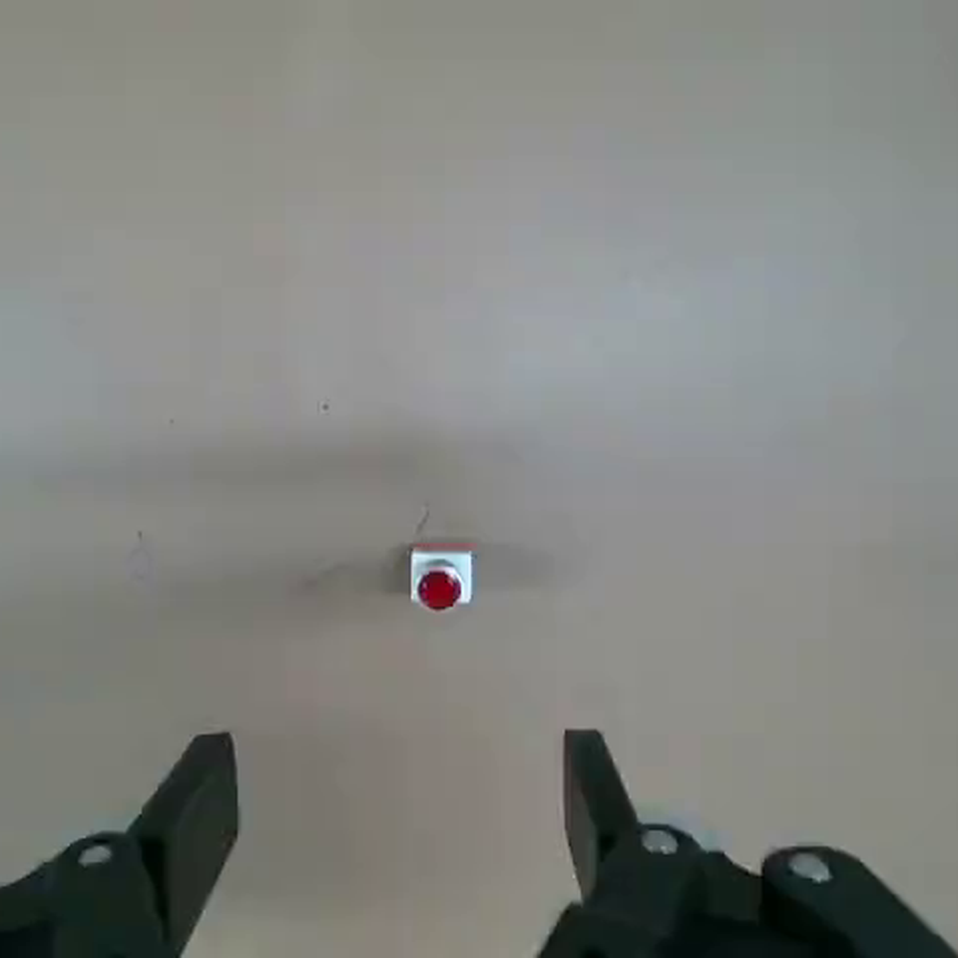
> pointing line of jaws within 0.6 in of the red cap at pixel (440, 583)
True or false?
false
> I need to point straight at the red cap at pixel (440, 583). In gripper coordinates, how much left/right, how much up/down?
0.1 in right, 1.5 in down
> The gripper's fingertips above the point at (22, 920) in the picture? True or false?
true
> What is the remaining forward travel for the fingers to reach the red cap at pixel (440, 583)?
11.4 in
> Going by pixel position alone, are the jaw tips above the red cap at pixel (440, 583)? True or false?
false
